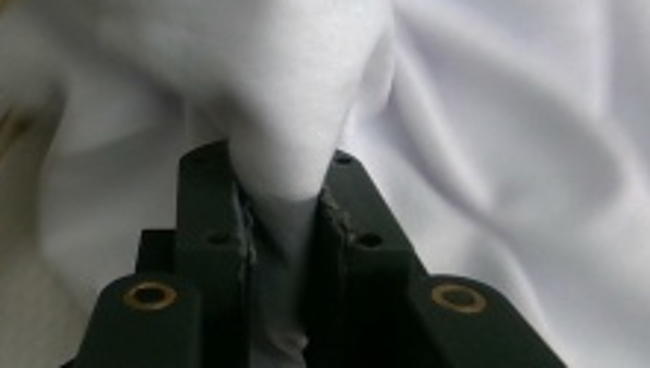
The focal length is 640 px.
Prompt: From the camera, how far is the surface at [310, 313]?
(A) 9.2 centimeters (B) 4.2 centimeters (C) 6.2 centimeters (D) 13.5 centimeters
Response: A

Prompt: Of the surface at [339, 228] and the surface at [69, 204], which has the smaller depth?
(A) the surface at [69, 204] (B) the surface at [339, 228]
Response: B

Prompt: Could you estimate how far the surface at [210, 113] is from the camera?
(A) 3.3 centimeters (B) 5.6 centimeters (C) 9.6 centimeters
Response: C

